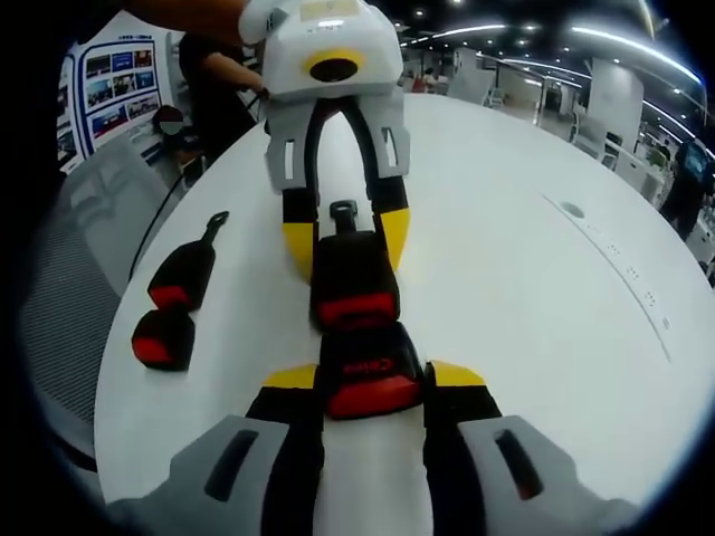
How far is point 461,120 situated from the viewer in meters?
0.599

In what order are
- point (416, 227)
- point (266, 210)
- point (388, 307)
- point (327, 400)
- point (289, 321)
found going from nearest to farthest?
1. point (327, 400)
2. point (388, 307)
3. point (289, 321)
4. point (416, 227)
5. point (266, 210)

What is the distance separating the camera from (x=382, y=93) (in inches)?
4.75

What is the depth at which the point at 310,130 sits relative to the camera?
133 mm

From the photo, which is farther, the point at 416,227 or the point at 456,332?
the point at 416,227

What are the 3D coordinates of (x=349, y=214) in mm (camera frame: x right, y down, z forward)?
(-16, -47, 226)

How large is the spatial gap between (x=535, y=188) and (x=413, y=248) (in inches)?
9.79

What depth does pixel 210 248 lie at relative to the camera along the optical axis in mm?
194

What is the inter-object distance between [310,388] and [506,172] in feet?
1.273

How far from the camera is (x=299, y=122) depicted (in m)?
0.128

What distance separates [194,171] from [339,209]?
6.347ft

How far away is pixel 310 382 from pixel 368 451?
54 mm

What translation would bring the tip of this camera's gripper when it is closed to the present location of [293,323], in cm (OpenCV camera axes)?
(-5.3, -2.1, 2.5)

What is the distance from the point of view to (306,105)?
0.121m

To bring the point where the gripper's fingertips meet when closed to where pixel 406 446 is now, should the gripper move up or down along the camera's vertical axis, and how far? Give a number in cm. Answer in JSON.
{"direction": "down", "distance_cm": 3.1}

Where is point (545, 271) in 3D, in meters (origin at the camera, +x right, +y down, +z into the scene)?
(0.159, 0.008, 0.164)

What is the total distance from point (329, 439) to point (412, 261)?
139 millimetres

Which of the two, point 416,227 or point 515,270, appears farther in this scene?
point 416,227

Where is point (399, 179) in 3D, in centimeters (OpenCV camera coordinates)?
(2.3, -5.8, 15.3)

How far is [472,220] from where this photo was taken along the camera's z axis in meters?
0.219

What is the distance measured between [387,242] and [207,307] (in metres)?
0.155

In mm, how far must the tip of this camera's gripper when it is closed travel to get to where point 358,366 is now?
25

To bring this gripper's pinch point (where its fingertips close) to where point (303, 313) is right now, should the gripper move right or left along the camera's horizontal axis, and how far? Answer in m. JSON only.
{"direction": "left", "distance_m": 0.047}

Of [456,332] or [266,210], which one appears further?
[266,210]

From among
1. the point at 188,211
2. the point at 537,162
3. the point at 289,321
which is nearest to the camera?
the point at 289,321

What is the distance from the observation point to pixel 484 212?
22.9 cm

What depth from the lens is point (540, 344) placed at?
0.121 metres
